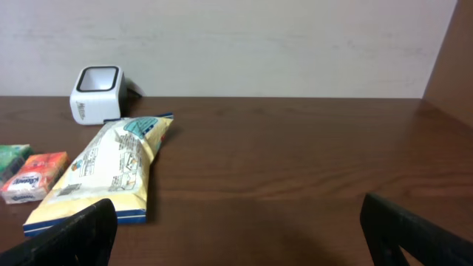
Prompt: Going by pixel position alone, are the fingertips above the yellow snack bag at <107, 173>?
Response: no

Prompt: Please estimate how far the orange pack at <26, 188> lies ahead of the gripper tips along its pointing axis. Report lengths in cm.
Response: 16.4

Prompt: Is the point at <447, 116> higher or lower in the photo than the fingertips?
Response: higher

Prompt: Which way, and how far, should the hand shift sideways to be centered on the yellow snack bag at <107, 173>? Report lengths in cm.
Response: left by 16.2

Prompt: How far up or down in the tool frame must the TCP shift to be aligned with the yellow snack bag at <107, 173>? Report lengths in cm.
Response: down by 10.3

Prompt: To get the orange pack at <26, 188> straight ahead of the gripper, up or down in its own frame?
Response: down

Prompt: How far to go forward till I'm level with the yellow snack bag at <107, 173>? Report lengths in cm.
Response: 18.1

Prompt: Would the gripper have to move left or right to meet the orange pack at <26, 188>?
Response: left

